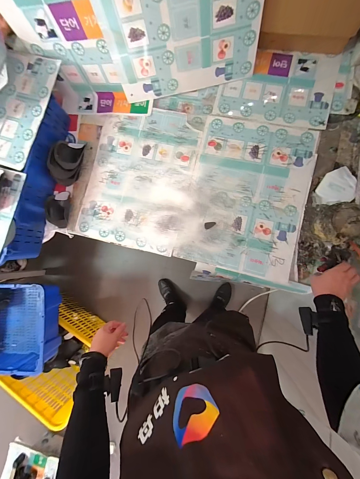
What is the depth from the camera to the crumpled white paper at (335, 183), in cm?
69.5
